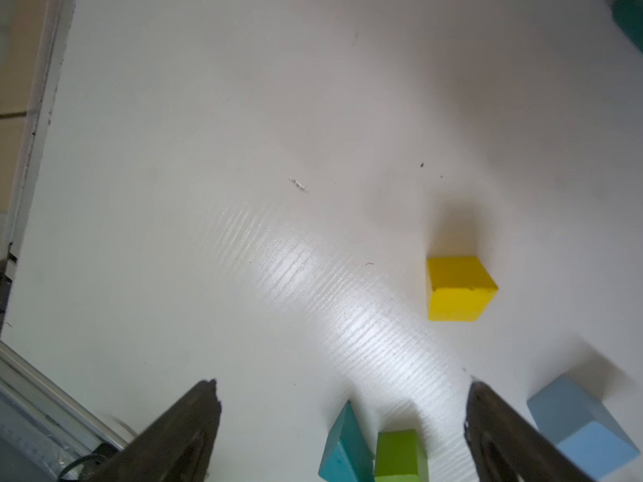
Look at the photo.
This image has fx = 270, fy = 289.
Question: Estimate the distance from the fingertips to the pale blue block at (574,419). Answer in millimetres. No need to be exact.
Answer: 137 millimeters

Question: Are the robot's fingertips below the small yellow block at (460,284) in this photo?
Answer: yes

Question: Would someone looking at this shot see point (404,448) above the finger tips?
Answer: no

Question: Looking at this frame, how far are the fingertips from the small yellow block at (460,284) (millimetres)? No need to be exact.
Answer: 77 millimeters

